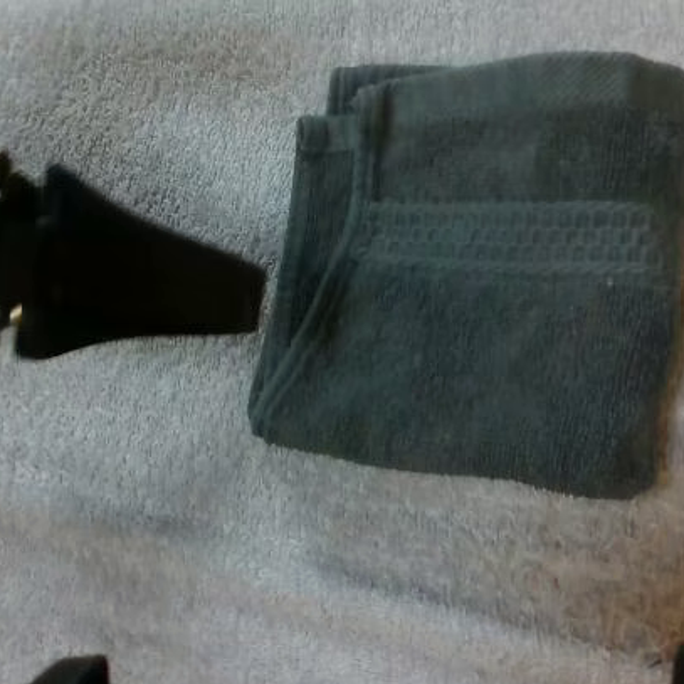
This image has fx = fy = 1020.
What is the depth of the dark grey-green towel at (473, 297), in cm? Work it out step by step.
Real size ~ 14.7 cm
Opposite edges: (449, 472), (507, 61)
Size in the image = sqrt((507 - 449)**2 + (472 - 61)**2) = 415 px
Depth = focal length * real size / size in the image = 1020 * 14.7 / 415 = 36.1 cm
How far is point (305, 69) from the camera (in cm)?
42.2
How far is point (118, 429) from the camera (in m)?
0.430
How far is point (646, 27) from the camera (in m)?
0.373
